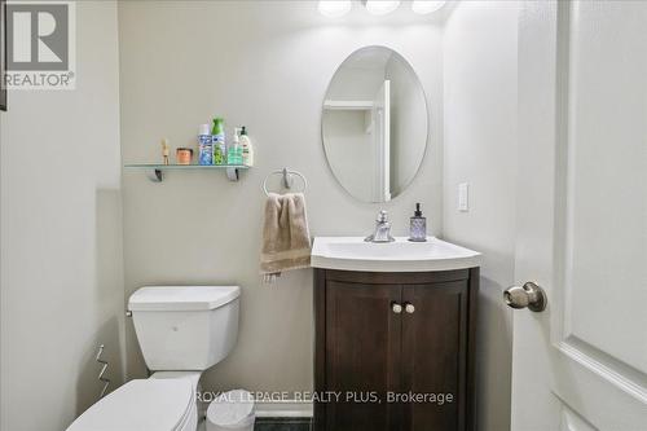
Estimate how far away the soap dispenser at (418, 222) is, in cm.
143.1
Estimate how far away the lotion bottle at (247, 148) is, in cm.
141.7
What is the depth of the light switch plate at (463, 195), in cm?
129.9
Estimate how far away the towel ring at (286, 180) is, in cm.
149.6
